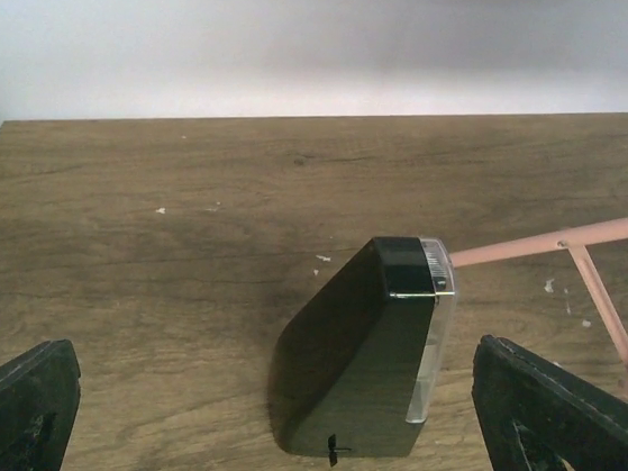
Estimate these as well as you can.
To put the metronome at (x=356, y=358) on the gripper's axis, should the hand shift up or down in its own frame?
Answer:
down
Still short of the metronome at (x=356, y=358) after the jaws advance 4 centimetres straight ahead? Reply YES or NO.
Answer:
YES
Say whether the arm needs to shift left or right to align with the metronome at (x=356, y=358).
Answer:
right
